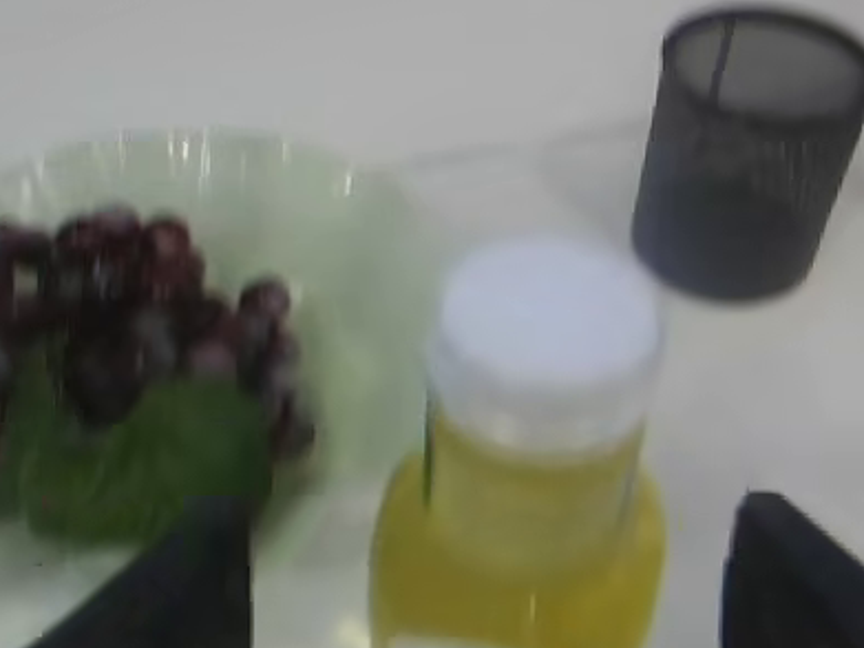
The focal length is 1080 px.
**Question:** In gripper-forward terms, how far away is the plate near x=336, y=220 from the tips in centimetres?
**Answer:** 31.2

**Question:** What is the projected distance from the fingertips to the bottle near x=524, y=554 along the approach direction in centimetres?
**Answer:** 6.6

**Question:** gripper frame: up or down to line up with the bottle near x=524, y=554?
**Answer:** down

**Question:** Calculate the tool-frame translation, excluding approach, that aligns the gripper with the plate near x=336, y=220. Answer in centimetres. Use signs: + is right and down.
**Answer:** [-5.6, 5.9]

